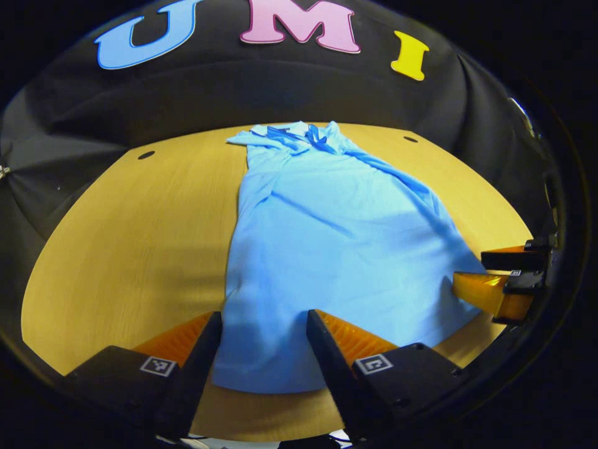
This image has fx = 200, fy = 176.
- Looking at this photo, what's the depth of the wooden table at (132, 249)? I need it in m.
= 0.183
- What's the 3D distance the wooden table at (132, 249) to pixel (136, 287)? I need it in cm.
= 6.6
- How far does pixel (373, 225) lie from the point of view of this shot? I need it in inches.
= 9.5
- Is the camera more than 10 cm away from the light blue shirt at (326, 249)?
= yes
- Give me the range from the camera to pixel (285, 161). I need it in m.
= 0.353
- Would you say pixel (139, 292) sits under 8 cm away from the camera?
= no
